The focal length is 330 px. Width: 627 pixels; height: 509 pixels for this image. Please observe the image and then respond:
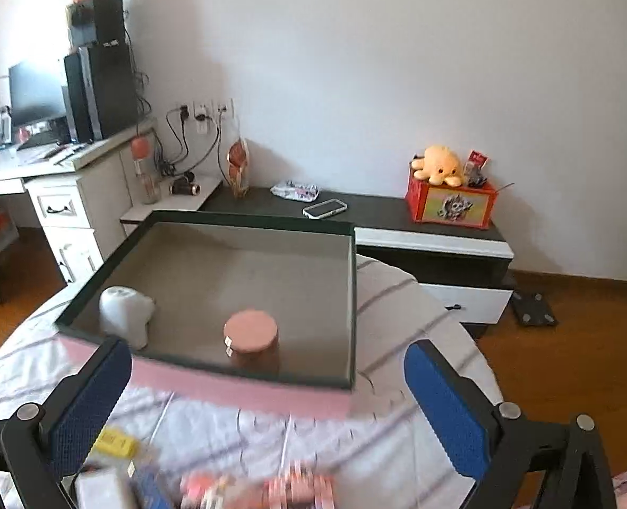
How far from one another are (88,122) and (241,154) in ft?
2.019

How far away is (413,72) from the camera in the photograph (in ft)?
3.466

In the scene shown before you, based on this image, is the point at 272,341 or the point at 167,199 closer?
the point at 272,341

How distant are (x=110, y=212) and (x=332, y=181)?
34.73 inches

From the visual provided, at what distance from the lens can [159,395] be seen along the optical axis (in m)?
0.253

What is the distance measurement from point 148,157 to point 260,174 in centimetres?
47.4

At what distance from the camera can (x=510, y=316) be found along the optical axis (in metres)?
1.339

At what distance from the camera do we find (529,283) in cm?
148.7

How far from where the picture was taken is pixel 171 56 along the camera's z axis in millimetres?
1057

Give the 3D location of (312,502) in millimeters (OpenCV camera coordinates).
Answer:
(7, 166, 174)

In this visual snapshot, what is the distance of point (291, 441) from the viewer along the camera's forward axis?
232 mm

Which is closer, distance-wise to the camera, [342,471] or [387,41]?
[342,471]

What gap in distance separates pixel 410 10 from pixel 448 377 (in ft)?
4.230

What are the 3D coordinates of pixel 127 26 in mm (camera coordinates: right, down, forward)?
(-744, -976, 968)

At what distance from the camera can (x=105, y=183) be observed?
956 millimetres

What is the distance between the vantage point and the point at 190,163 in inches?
51.57

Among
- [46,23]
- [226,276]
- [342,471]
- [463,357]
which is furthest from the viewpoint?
[46,23]
